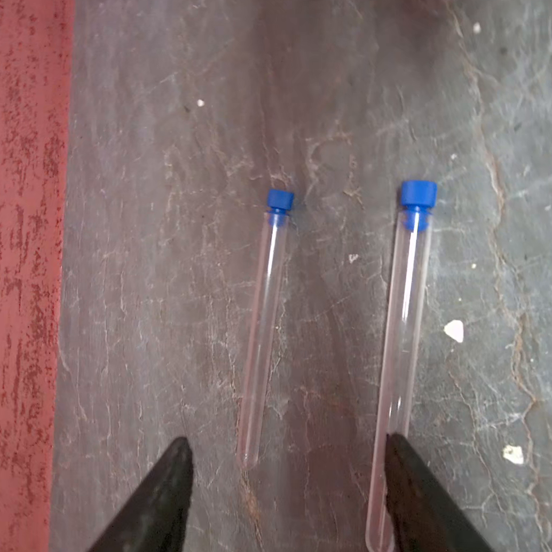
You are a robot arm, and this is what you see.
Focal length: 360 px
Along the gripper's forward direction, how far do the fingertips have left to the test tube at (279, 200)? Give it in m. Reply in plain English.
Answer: Along the gripper's pointing direction, the test tube at (279, 200) lies ahead of the fingertips by 0.147 m.
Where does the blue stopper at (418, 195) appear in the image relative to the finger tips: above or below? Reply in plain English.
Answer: In the image, the blue stopper at (418, 195) is above the finger tips.
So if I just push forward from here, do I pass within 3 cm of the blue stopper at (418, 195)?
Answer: No
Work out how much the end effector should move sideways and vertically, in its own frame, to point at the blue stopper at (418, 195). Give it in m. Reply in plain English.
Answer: Aligning the claw with the blue stopper at (418, 195) in the gripper's frame takes 0.060 m to the right and 0.034 m up.
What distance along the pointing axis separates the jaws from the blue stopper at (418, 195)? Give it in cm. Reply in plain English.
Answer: In the pointing direction, the distance still to close between the jaws and the blue stopper at (418, 195) is 9.7 cm.
